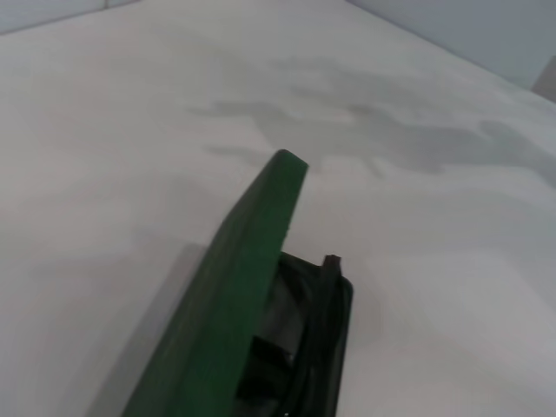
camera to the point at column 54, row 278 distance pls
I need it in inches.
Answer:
9.9 inches.
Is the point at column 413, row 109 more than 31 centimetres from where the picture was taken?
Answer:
Yes.
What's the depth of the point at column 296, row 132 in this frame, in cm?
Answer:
I'd estimate 42.7 centimetres.
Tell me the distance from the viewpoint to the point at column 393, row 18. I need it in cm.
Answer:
Maybe 72.7 centimetres.
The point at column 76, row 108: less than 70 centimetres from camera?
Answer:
Yes.
